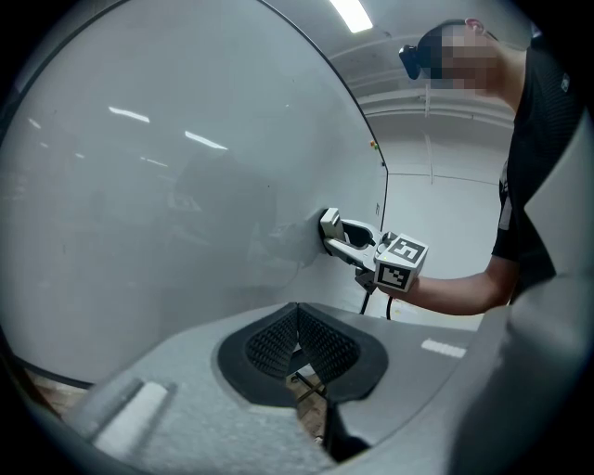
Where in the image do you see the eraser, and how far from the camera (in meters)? <329, 224>, 0.286 metres
